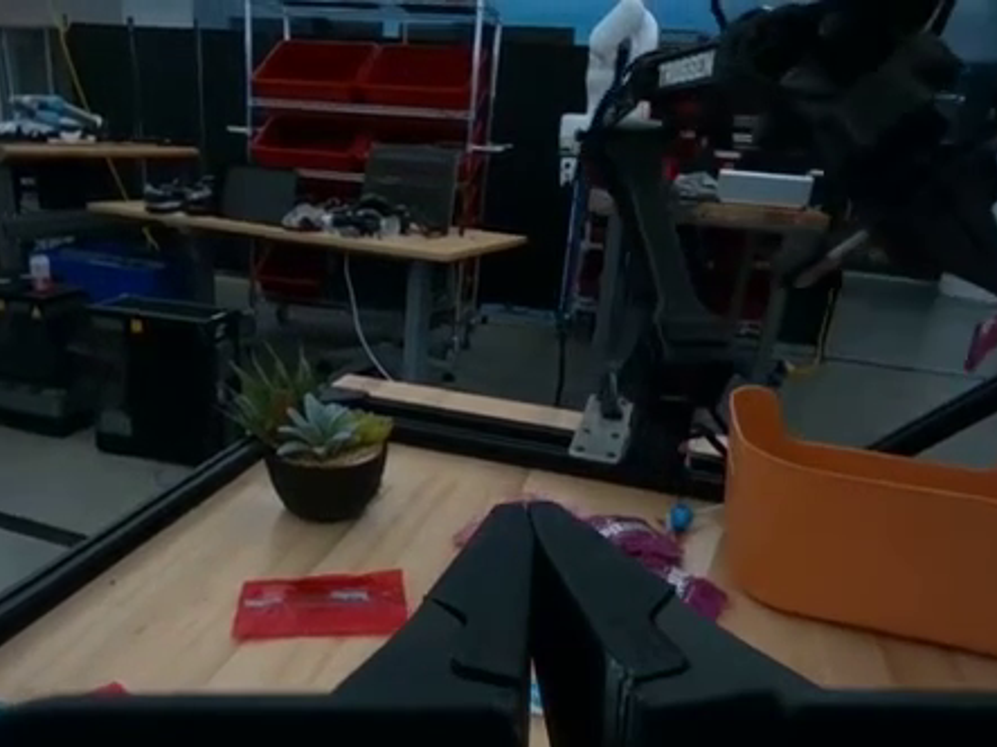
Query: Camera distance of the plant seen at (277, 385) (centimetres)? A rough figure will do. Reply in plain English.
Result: Relative to the camera, the plant seen at (277, 385) sits at a depth of 58 centimetres.
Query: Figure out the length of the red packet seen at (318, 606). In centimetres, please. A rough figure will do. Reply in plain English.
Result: The estimated length of the red packet seen at (318, 606) is 11 centimetres.
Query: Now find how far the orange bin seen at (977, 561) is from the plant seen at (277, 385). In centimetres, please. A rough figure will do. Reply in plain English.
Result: Between the plant seen at (277, 385) and the orange bin seen at (977, 561), the distance is 50 centimetres.
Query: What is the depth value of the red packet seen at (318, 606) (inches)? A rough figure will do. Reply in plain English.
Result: Seen from the camera, the red packet seen at (318, 606) lies at a depth of 19 inches.
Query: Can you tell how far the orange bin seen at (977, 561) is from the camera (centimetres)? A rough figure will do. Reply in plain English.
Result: The orange bin seen at (977, 561) has a depth from the camera of 45 centimetres.
